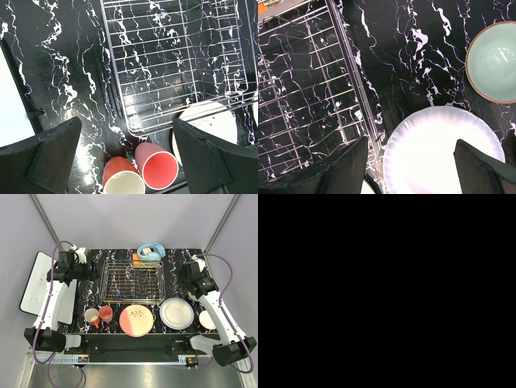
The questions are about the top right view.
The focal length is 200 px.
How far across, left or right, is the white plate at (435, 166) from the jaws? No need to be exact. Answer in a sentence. The TCP must translate sideways to align with the white plate at (435, 166), by 5 centimeters right.
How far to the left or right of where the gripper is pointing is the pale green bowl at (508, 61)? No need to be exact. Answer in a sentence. Taken left-right from the claw, the pale green bowl at (508, 61) is located 16 centimeters right.
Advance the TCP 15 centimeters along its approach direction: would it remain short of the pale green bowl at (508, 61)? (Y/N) Y.
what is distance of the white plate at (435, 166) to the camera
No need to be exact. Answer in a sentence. In this image, the depth of the white plate at (435, 166) is roughly 37 centimeters.
